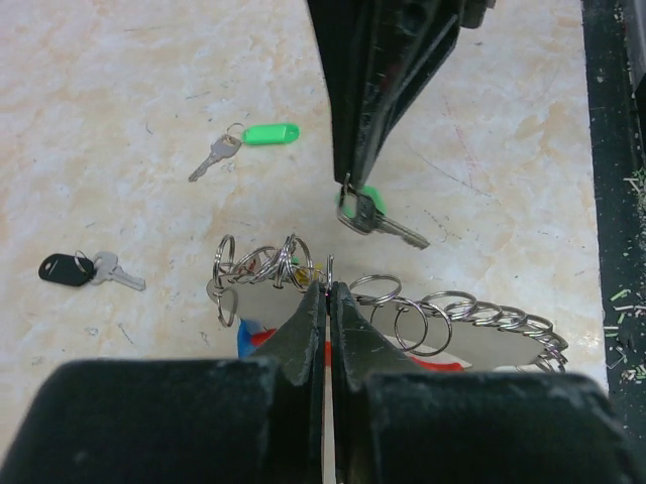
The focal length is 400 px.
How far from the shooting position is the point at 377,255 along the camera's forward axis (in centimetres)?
26.2

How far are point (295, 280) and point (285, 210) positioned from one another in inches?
5.61

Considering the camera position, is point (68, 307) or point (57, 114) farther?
point (57, 114)

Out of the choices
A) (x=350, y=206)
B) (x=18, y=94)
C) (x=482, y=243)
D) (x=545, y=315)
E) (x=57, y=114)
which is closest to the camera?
(x=350, y=206)

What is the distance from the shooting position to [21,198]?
33.4cm

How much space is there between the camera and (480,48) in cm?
34.7

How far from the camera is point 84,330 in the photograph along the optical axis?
0.264 metres

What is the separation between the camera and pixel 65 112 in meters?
0.386

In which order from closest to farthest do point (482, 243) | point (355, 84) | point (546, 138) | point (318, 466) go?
point (318, 466) → point (355, 84) → point (482, 243) → point (546, 138)

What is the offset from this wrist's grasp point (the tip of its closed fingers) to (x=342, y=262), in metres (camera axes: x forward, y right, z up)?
(0.114, 0.009, 0.006)

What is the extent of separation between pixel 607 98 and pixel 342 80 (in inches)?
11.58

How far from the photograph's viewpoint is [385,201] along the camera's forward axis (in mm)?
282

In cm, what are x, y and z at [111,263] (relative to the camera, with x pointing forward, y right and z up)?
(28.7, -15.9, -1.6)

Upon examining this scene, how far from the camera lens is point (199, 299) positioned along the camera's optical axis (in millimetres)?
264

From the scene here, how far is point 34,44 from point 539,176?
556 mm

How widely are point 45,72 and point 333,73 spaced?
1.440 ft

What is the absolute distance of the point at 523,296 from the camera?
0.771 feet

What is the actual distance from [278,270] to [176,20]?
1.360 feet

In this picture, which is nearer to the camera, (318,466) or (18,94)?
(318,466)

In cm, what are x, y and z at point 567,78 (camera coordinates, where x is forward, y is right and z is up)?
(31.6, 19.4, 13.3)

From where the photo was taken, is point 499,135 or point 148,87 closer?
point 499,135

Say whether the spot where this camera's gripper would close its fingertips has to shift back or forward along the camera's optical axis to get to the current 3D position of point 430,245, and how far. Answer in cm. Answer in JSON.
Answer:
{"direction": "forward", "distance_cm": 11.1}

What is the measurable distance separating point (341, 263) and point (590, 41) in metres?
0.318

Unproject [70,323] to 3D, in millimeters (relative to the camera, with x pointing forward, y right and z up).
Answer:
(268, -178, -56)

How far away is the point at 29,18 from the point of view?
489 mm

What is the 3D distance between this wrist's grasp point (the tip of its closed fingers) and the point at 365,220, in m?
0.042

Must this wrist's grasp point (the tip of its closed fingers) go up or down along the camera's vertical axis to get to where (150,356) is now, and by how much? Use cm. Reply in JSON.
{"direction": "down", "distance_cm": 5.3}
